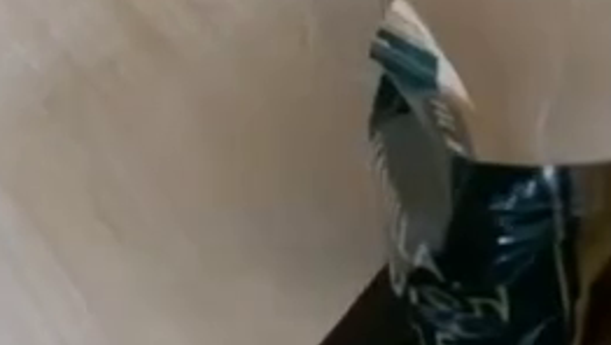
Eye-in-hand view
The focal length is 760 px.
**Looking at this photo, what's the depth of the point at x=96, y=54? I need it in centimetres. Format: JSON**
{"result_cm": 9.1}

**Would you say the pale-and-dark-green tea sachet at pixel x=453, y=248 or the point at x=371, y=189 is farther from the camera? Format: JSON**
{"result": "point at x=371, y=189"}

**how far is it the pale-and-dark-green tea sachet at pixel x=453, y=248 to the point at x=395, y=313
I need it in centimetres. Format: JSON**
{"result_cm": 1.6}

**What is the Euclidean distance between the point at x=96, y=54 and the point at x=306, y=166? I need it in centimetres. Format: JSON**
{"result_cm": 2.8}

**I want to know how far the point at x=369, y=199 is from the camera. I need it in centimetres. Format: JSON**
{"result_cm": 9.9}

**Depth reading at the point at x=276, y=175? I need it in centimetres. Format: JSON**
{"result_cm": 9.8}

